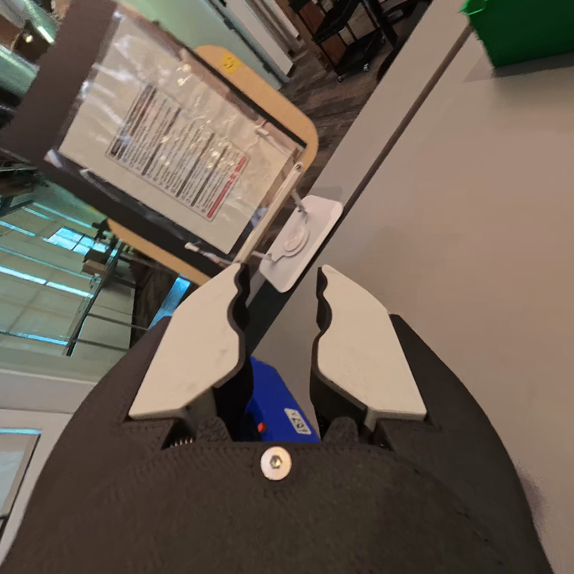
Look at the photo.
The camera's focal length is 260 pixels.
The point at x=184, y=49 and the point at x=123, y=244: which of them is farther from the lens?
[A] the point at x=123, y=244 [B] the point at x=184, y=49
[A] the point at x=123, y=244
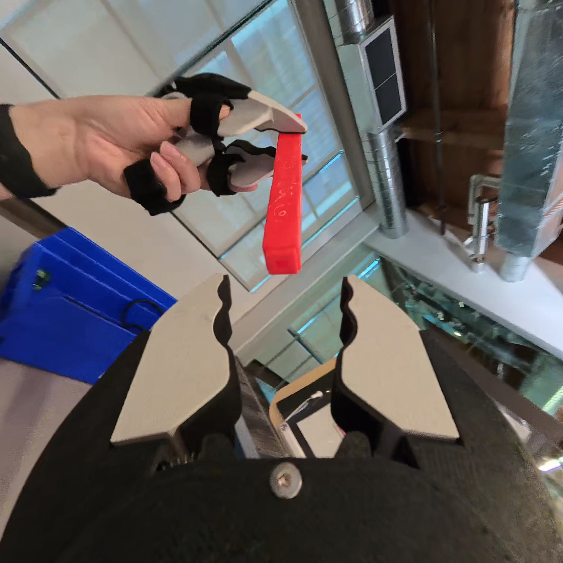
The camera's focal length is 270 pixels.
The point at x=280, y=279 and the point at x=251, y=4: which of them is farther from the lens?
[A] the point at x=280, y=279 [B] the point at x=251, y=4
[A] the point at x=280, y=279
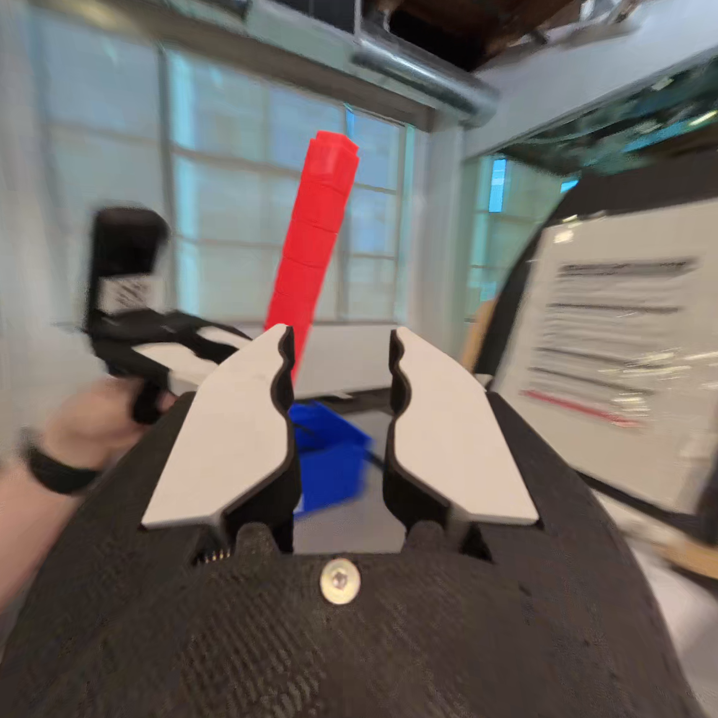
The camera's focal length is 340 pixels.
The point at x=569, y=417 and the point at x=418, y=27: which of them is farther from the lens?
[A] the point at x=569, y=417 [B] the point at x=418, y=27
[B] the point at x=418, y=27
